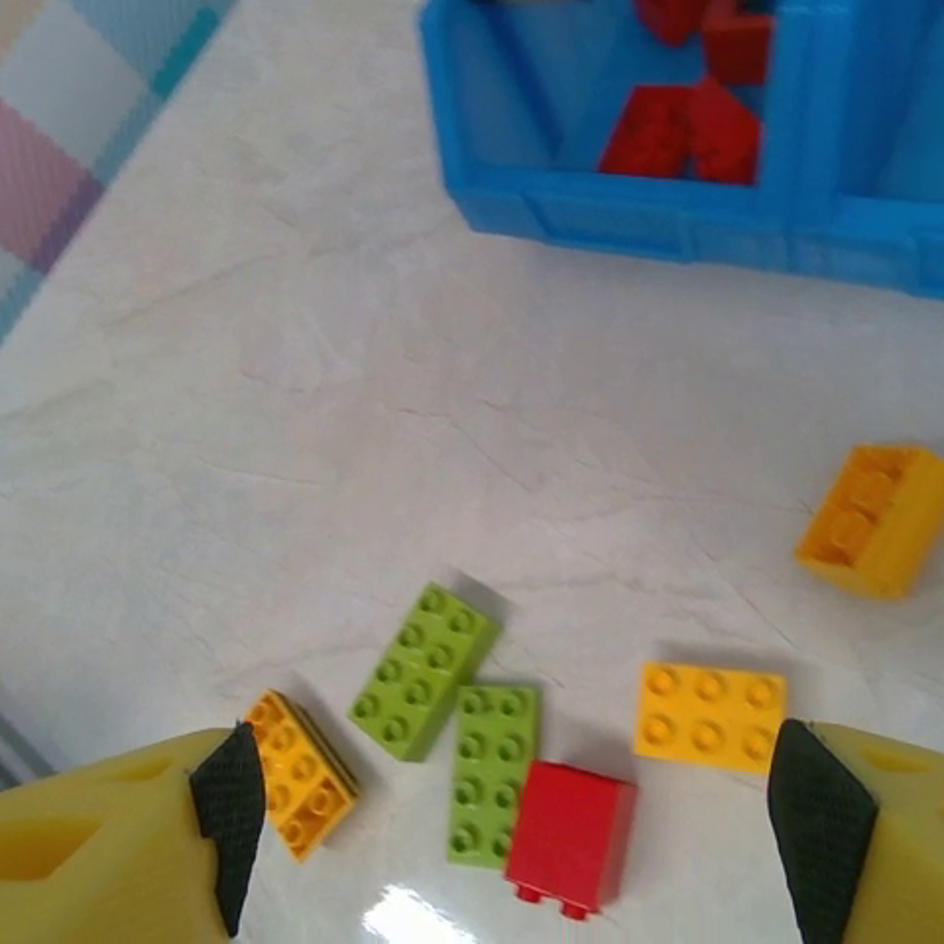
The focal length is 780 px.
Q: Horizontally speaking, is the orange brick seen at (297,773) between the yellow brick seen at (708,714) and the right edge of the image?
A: no
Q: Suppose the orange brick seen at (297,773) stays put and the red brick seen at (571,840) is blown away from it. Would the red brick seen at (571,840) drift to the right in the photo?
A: yes
